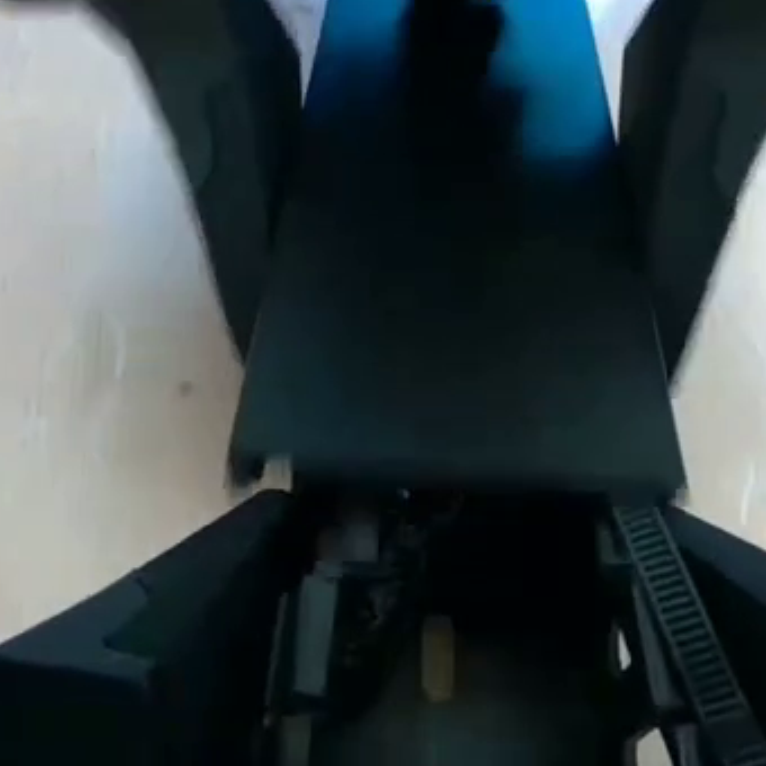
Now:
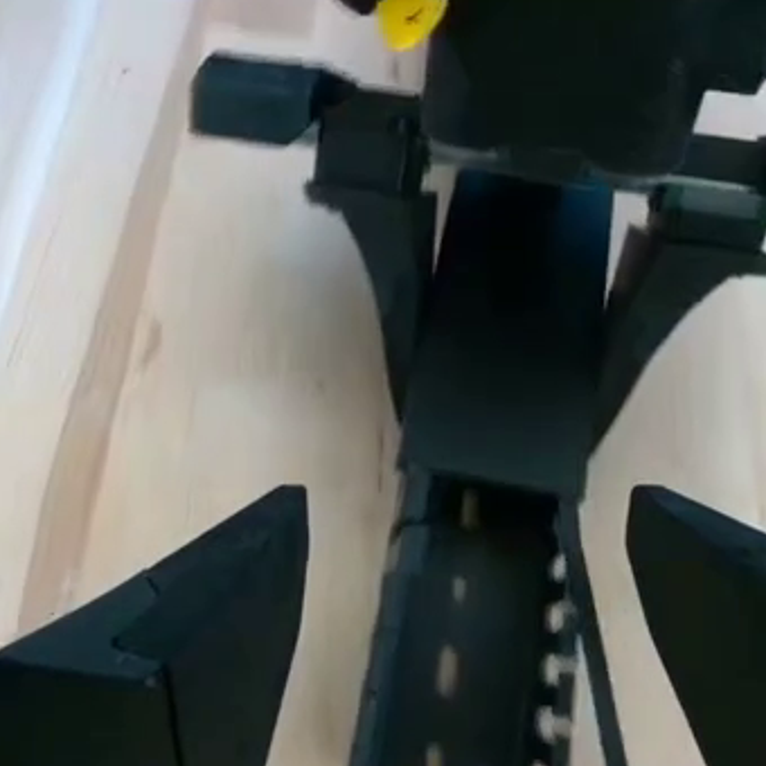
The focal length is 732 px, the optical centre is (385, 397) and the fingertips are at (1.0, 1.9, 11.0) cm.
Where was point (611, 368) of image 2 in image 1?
[668, 231]
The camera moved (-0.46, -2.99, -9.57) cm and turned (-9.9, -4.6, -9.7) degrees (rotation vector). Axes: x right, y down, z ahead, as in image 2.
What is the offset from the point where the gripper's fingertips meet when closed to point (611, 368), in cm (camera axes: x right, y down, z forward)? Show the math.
Same point in image 1: (668, 231)
Lens distortion: small
Without the rotation = (668, 231) rotated by (9.9, 4.6, 9.7) degrees = (792, 144)
Shift in y = 144 - 368 = -224 px
Pixels from centre = 144 - 397 = -253 px
Depth = (focal length * move down - pixels from centre * move ahead) / shift = (732 * (-2.99) - (-253) * (-9.57)) / (-224) = (-2188.68 - 2421.21) / (-224) = -4609.89 / (-224) = 20.6 cm
Right of the camera = (x - centre x) * depth / focal length = (611 - 385) * 20.6 / 732 = 6.4 cm
Down from the camera = (y - centre y) * depth / focal length = (368 - 397) * 20.6 / 732 = -0.8 cm
Offset = (right, down, depth) - fingertips = (6.4, -0.8, 20.6) - (1.0, 1.9, 11.0) = (5.4, -2.7, 9.6) cm
Between the fingers? no
